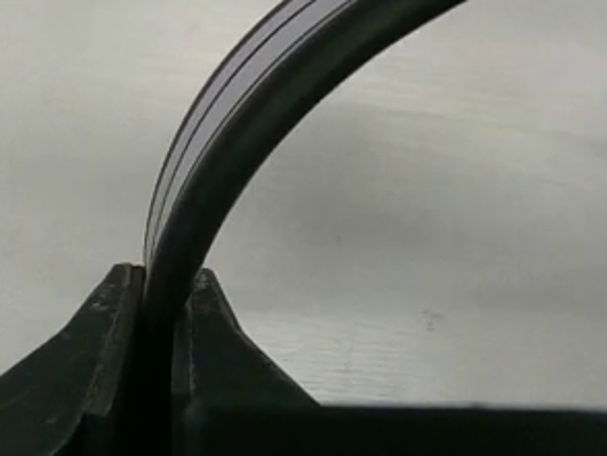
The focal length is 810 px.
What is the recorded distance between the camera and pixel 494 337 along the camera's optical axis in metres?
0.38

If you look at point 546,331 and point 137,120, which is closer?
point 137,120

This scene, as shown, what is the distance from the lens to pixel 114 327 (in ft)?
0.36

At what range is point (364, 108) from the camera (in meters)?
0.37

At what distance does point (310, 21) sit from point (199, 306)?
0.150ft

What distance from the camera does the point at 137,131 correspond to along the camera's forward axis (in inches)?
13.43

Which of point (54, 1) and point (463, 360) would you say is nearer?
point (54, 1)

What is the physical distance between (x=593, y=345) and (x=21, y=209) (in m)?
0.27

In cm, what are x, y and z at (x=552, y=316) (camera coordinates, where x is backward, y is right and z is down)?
(-39.0, 11.3, 4.0)

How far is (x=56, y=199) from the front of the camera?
13.13 inches

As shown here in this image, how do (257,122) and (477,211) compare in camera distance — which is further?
(477,211)

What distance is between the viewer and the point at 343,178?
1.195 feet

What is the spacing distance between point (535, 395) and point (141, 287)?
0.29 m

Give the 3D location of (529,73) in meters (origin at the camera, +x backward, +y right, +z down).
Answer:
(-0.385, 0.103, -0.072)

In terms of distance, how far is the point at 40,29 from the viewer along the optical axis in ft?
1.08

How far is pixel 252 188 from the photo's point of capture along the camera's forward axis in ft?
1.16

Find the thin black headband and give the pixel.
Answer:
[352,1]
